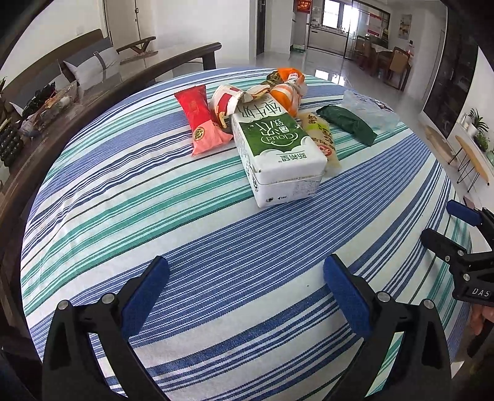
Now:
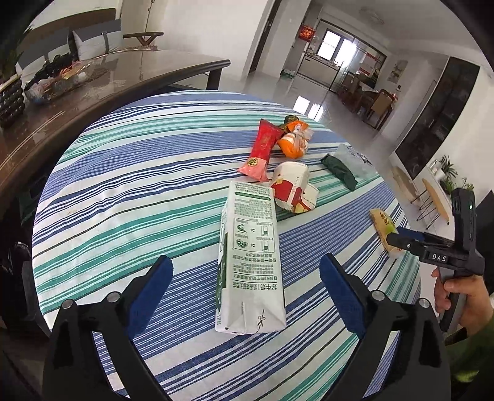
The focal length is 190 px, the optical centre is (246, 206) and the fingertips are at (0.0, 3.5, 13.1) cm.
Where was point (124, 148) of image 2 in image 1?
[87, 155]
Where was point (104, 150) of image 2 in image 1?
[73, 162]
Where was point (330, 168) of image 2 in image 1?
[333, 120]
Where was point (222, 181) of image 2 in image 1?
[170, 162]
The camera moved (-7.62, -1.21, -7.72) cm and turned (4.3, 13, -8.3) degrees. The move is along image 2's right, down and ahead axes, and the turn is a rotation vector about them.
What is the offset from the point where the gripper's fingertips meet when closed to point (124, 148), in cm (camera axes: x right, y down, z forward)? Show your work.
Match in image 1: (87, 155)
Lens distortion: too large to triangulate
Depth by eye: about 21.9 cm
Right of the camera: about -17.4 cm
Down from the camera: about -8.3 cm
Offset = (right, down, depth) - fingertips = (-17.4, -8.3, 21.9) - (0.0, 3.5, 13.1) = (-17.4, -11.8, 8.8) cm
Between the fingers? no
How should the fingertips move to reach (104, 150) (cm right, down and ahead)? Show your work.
Match in image 1: (73, 162)
Lens distortion: too large to triangulate
Depth by eye: about 20.7 cm
Right of the camera: about -20.5 cm
Down from the camera: about -8.1 cm
Offset = (right, down, depth) - fingertips = (-20.5, -8.1, 20.7) - (0.0, 3.5, 13.1) = (-20.5, -11.6, 7.6) cm
Between the fingers? no
